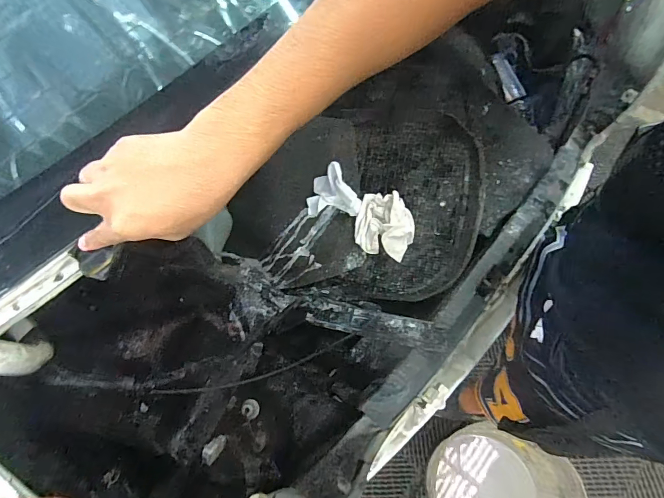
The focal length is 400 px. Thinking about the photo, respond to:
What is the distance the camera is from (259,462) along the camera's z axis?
699mm

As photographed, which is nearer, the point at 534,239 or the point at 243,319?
the point at 243,319

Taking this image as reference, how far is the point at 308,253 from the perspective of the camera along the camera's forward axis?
35.37 inches

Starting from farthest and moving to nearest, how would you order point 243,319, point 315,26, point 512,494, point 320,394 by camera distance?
1. point 512,494
2. point 320,394
3. point 243,319
4. point 315,26

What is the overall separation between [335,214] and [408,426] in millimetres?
459

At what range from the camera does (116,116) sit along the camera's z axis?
0.354 metres

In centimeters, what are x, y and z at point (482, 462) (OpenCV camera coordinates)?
(39.2, 56.1, 108.5)

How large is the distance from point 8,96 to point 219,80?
0.615 feet

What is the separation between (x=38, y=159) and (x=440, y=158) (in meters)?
0.718

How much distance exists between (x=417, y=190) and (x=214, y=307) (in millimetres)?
483

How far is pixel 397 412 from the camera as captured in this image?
0.624 metres

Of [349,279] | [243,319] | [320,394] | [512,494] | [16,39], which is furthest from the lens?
[512,494]

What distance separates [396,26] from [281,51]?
78 mm

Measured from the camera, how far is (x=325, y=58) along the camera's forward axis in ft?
0.872

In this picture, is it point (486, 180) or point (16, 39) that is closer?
point (16, 39)

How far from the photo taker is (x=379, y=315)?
0.733 m

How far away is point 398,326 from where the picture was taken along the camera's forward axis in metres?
0.707

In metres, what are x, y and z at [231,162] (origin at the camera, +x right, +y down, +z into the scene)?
(-0.071, -0.061, 0.276)

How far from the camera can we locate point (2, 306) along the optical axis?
32.5 centimetres

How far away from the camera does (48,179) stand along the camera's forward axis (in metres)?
0.338

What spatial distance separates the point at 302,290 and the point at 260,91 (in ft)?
2.118

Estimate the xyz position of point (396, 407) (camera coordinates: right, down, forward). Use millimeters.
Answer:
(98, 244, 626)

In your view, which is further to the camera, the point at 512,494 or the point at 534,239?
the point at 512,494
